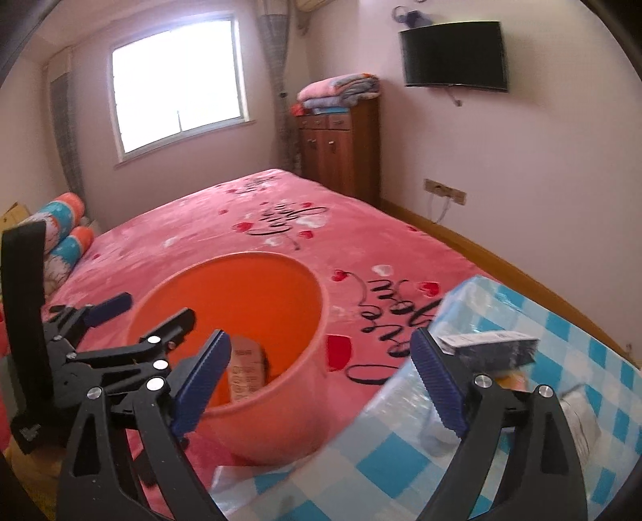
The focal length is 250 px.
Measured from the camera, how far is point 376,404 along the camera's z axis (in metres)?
0.230

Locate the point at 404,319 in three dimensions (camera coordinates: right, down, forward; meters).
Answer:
(0.160, 0.107, 0.466)

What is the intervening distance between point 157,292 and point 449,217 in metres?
1.674

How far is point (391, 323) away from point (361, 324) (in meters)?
0.059

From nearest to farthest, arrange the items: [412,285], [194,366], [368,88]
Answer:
[194,366], [412,285], [368,88]

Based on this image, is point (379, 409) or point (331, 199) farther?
point (331, 199)

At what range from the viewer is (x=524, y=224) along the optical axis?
1018mm

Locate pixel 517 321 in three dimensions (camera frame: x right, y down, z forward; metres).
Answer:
(0.297, 0.085, 0.287)

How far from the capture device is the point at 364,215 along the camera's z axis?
2.681 ft

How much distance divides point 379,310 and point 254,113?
2.457m

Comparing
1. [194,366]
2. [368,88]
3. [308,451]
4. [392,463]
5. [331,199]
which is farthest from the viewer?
[368,88]

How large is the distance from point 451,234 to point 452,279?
1174 millimetres

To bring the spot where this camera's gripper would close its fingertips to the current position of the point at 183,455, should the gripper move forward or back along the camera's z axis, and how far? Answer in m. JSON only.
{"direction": "back", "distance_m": 0.084}

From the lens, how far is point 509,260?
118.2cm

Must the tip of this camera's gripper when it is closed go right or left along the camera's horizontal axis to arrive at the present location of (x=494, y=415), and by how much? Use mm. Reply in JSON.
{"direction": "right", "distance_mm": 54}

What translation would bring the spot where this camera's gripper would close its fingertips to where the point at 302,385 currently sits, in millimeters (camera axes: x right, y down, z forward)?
(-16, 50, 35)

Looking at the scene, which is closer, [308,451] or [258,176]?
[308,451]

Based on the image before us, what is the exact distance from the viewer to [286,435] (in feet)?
0.608

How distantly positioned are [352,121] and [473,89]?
89.5 centimetres

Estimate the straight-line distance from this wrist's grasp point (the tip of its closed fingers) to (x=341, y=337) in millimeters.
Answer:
340

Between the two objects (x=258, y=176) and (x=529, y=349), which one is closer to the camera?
(x=529, y=349)

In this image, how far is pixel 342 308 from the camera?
0.512 meters

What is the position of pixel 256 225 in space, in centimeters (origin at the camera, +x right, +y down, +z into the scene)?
(-24.2, -14.7, 86.0)

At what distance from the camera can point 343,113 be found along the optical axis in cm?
156.1

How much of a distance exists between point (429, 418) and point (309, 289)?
19.0cm

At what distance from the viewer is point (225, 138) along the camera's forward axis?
6.897 feet

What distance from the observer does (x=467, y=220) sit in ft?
4.518
